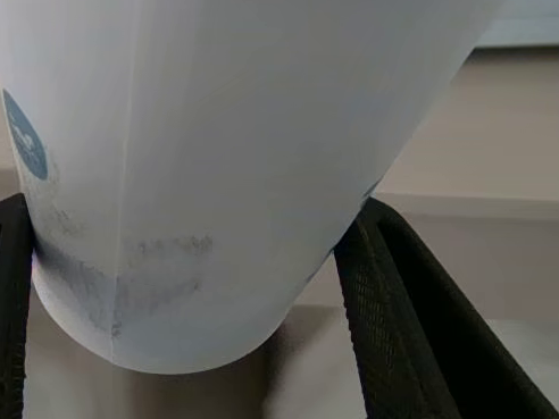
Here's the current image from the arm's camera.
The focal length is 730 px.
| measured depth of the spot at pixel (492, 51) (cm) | 60 |
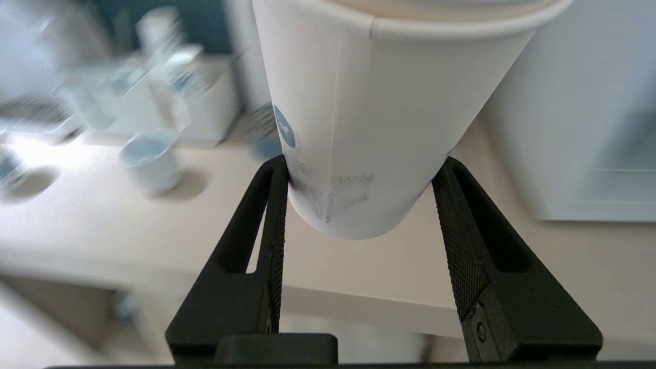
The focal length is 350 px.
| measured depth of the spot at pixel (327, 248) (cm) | 47 |
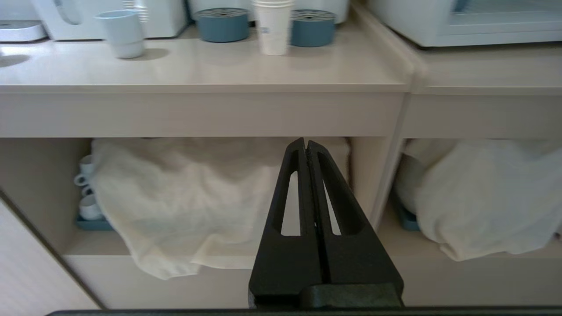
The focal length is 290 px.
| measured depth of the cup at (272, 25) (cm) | 52 |
